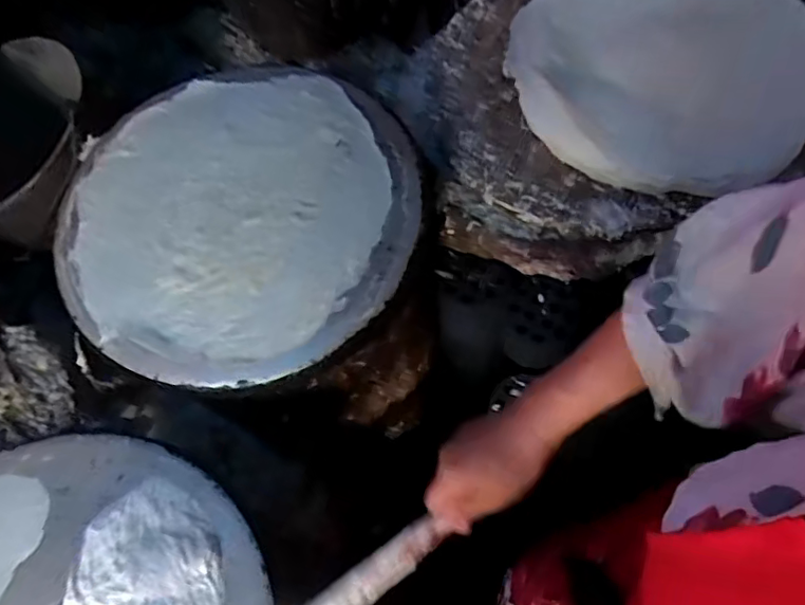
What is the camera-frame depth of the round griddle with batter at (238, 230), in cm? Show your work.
Edges: (56, 230), (422, 230)
Physical span across the line of sight ~ 37.4 cm
Apparent span = 422 - 56 = 366 px
Focal length ~ 600 px
Distance = focal length * physical span / apparent span = 600 * 37.4 / 366 = 61.3 cm
